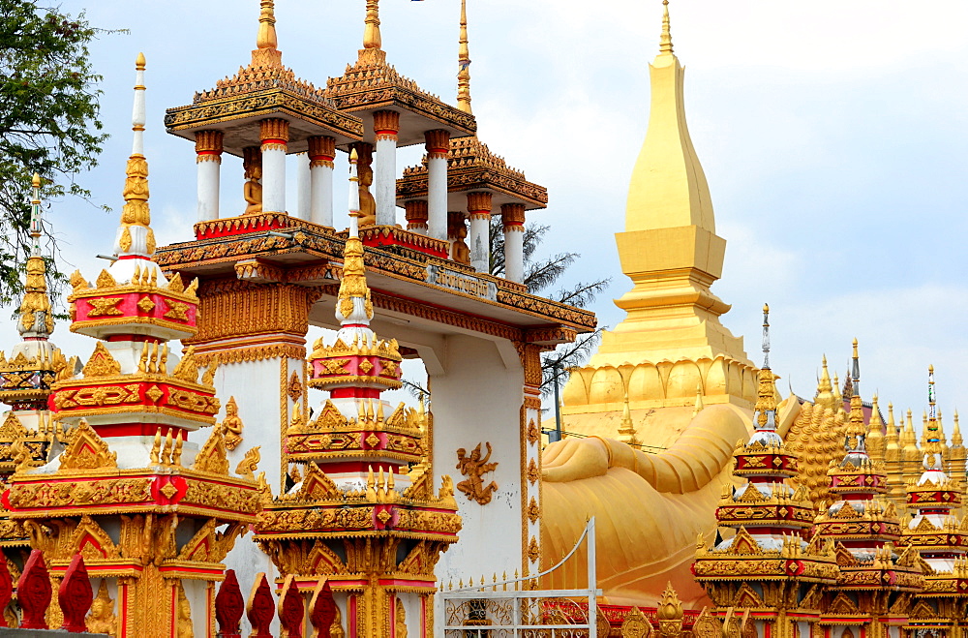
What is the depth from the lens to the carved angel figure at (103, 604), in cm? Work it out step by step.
Edges: (104, 578), (95, 632)
Actual span parallel to the image plane ≈ 30.5 cm
Apparent span = sqrt((104 - 95)^2 + (632 - 578)^2) = 55 px
Focal length ≈ 1600 px
Distance from the camera = focal length * actual span / apparent span = 1600 * 30.5 / 55 = 887.3 cm
